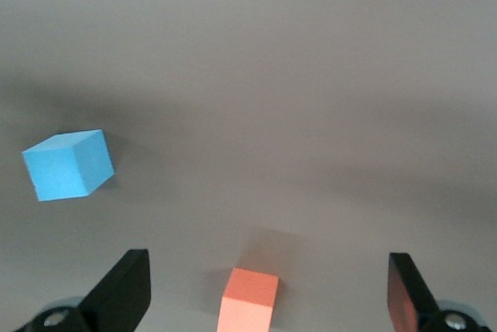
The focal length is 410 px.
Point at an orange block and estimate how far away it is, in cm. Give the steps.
Position in the image: (247, 307)
Opposite edges: (220, 303), (271, 313)
Span in pixels = √((271 − 220)² + (313 − 303)²) = 52 px
Physical span ≈ 6.2 cm
Distance from the camera = focal length × physical span ÷ span in pixels = 410 × 6.2 ÷ 52 = 48.9 cm
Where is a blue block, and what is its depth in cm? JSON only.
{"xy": [66, 162], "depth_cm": 43.6}
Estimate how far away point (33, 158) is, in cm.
43.6
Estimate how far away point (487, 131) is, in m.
0.456
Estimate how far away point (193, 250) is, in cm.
52.2
